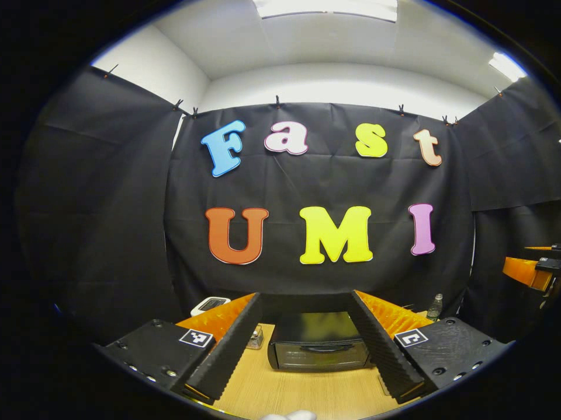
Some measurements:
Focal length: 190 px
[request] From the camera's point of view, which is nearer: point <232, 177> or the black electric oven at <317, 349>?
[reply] The black electric oven at <317, 349>
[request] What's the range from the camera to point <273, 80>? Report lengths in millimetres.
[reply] About 1023 mm
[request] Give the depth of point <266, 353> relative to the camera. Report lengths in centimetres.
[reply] About 45.7 cm
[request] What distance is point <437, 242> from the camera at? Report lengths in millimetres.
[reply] About 658 mm
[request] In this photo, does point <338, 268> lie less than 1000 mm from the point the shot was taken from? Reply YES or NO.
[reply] YES
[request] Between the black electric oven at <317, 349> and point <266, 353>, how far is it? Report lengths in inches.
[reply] About 11.0 in
